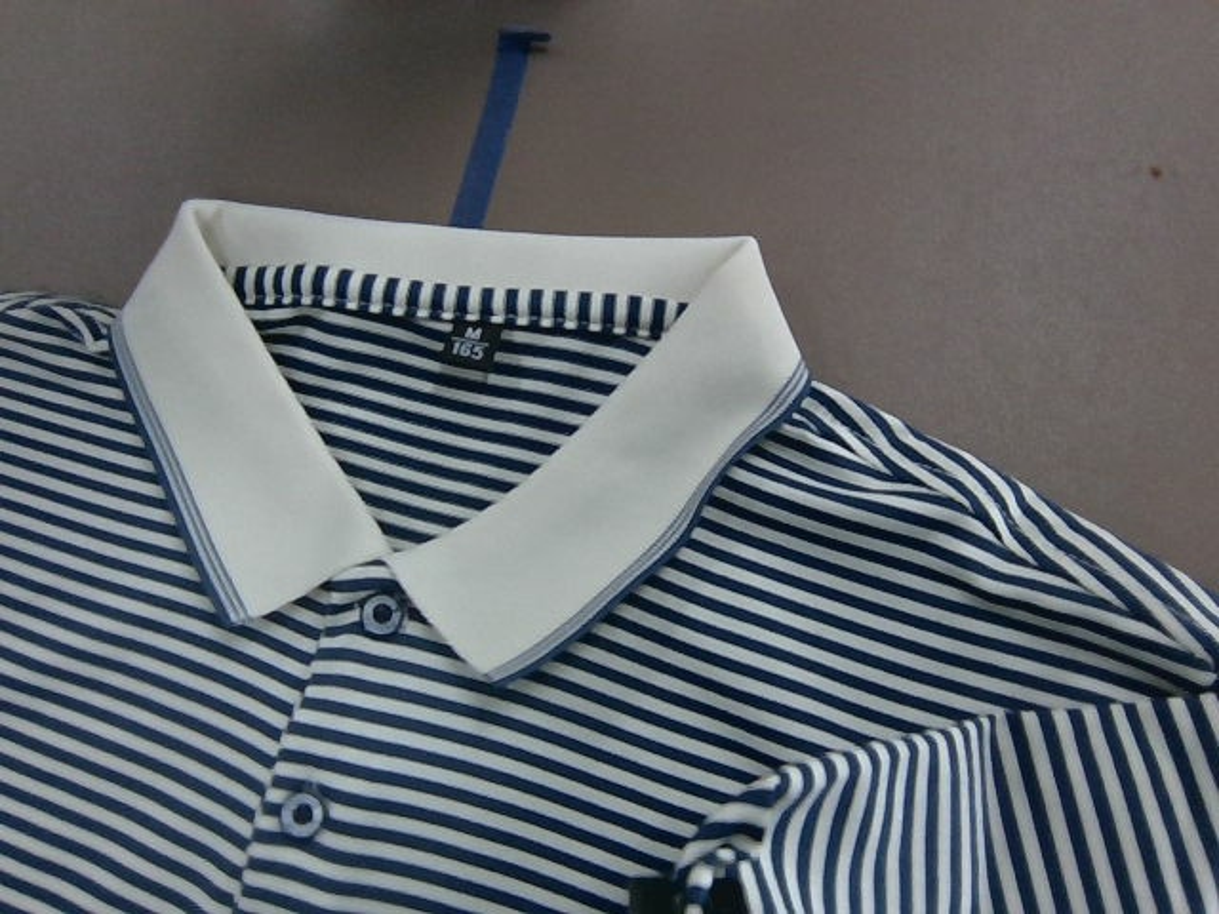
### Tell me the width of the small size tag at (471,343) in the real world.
Approximately 0.6in.

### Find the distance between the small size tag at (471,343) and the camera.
Estimated at 9.5in.

